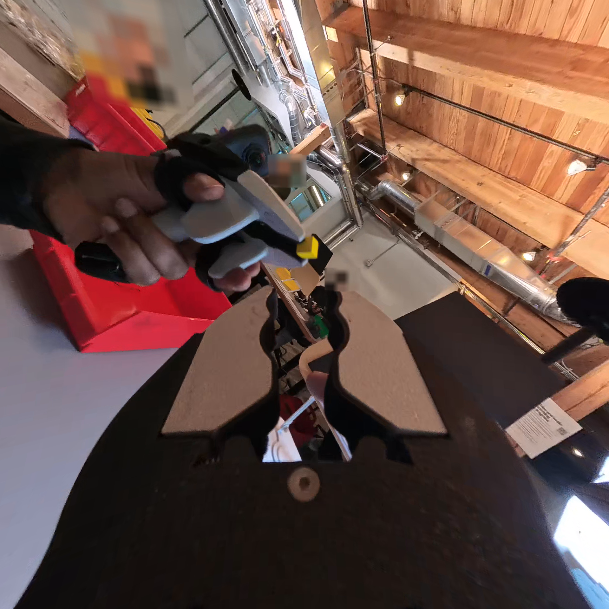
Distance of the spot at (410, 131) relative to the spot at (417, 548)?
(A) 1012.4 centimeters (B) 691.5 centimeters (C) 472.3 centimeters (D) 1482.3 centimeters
C
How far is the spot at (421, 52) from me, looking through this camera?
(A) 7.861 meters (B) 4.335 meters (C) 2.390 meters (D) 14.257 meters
C
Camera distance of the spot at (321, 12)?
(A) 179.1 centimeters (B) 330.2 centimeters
B
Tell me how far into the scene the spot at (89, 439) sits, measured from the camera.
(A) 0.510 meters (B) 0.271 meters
B
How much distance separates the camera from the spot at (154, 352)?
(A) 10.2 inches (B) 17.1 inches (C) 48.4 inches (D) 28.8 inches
B
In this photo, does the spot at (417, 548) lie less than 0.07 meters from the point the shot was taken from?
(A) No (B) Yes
B
